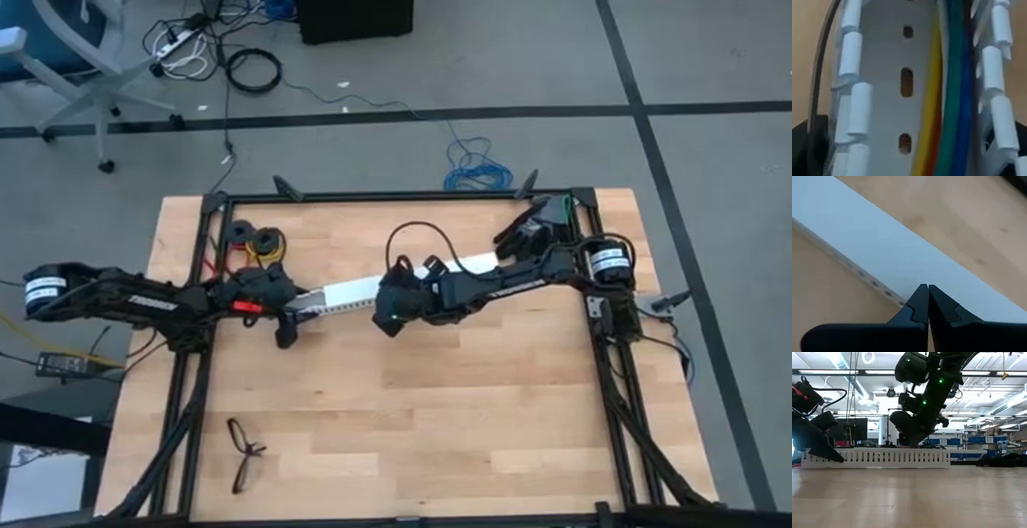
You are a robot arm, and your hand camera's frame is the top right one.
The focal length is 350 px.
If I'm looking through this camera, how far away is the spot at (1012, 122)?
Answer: 8.9 cm.
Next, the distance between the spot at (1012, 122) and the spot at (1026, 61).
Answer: 8.3 cm.
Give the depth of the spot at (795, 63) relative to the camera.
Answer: 15.1 cm.
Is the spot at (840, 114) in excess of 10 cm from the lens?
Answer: No.
